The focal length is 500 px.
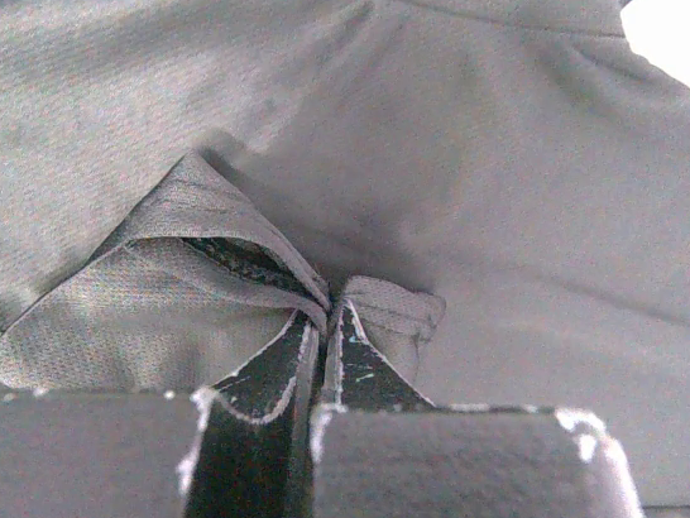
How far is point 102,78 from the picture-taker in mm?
135

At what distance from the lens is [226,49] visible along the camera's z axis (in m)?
0.136

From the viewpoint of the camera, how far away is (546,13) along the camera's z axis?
146mm

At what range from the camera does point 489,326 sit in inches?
7.76

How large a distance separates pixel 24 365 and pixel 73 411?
162 mm

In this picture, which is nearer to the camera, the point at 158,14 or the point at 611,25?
the point at 158,14

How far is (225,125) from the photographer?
0.478ft

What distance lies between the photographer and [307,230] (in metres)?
0.165

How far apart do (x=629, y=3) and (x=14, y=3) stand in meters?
0.174

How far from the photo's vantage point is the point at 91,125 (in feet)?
0.458

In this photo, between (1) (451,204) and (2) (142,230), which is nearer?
(2) (142,230)

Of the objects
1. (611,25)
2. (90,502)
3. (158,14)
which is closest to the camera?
(90,502)

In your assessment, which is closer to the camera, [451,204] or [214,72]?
[214,72]

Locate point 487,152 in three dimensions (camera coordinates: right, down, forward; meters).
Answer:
(0.047, -0.036, 0.163)

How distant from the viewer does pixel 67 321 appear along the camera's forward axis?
16.3 centimetres

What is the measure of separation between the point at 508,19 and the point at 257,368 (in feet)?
0.407

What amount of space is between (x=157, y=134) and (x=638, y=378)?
22.7cm

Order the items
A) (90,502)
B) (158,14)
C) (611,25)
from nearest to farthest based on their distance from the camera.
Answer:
(90,502) → (158,14) → (611,25)

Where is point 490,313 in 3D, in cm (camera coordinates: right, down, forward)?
(5.7, 2.2, 19.4)

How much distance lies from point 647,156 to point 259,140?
0.447 feet

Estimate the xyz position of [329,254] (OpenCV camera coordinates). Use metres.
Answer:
(-0.005, -0.002, 0.171)

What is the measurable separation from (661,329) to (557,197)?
0.091 meters

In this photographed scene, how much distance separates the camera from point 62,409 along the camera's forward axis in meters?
0.034
